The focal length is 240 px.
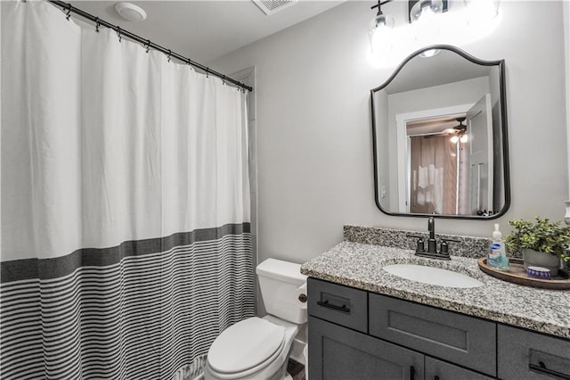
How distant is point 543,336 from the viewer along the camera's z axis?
26.5 inches

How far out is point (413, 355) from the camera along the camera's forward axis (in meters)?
0.85

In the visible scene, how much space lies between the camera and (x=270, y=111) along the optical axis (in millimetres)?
1929

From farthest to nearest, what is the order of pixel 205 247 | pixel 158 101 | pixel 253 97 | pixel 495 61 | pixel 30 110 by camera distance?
pixel 253 97 → pixel 205 247 → pixel 158 101 → pixel 495 61 → pixel 30 110

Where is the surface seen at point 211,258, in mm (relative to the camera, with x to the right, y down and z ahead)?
(-509, 472, 1682)

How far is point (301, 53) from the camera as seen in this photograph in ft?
5.77

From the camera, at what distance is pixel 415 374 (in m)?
0.84

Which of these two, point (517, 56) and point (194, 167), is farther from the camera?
point (194, 167)

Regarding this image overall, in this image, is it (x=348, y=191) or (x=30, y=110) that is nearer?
(x=30, y=110)

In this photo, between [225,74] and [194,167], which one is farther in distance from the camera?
[225,74]

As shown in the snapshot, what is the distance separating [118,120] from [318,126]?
1.17 m

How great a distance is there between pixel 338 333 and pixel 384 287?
11.6 inches

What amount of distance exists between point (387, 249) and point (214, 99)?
1.51m

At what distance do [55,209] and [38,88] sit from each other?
486 millimetres

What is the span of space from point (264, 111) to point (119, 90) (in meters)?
1.01

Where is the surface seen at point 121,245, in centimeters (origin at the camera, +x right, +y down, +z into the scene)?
(-83, 28, 124)

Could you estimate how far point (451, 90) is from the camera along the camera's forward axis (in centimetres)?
127

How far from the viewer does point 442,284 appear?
1.12m

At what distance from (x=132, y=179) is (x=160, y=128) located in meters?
0.33

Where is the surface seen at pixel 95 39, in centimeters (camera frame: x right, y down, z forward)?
(-91, -72, 117)

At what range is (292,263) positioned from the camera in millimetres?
1778

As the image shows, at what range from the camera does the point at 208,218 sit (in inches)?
66.2

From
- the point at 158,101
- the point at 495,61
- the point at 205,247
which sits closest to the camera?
the point at 495,61
